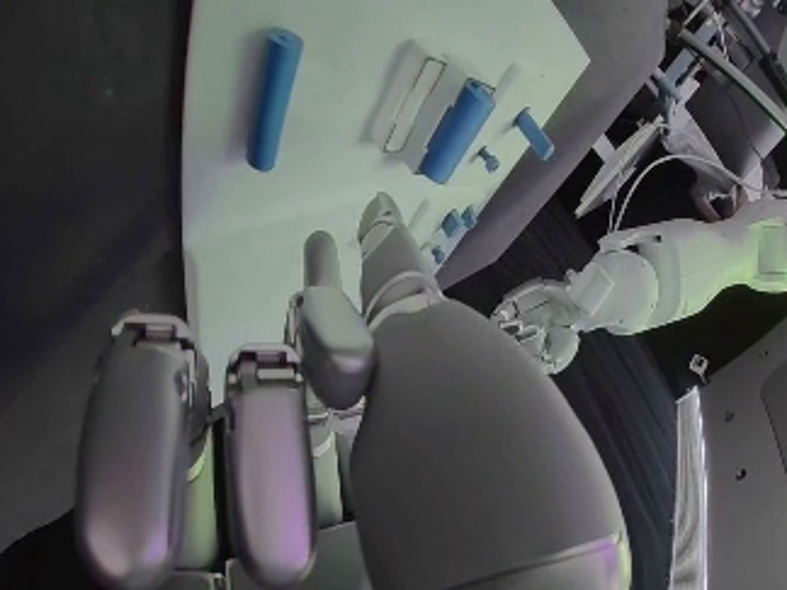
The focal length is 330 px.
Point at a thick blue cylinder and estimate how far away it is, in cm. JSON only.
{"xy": [280, 59], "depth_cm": 9.9}
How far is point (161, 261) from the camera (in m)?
0.15
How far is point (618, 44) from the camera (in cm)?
30.1
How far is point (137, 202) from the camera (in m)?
0.12
